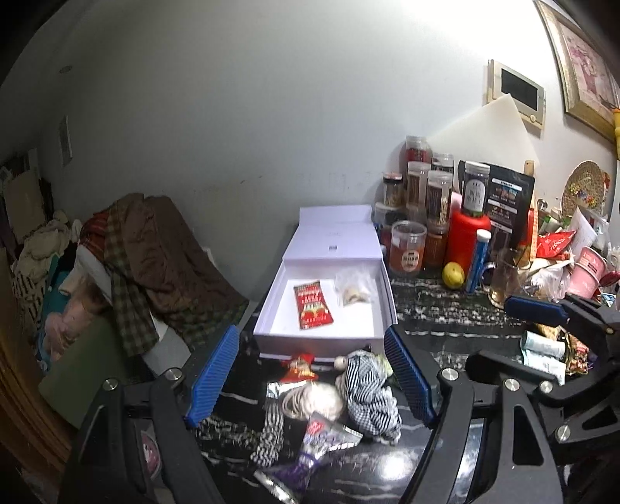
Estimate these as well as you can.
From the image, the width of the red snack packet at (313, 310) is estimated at 5.6 centimeters.
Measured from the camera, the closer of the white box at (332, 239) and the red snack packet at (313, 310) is the red snack packet.
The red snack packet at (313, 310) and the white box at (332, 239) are 22.1 centimeters apart.
